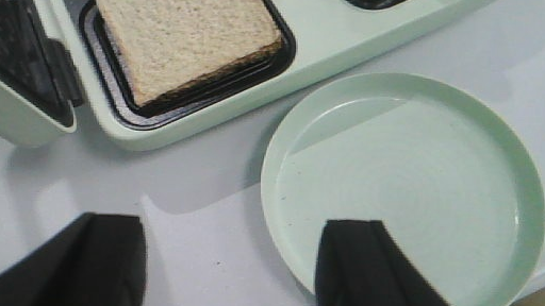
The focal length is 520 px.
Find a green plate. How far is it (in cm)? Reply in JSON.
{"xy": [399, 150], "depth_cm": 38.1}
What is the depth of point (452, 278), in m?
0.34
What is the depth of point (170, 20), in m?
0.37
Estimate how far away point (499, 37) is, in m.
0.42
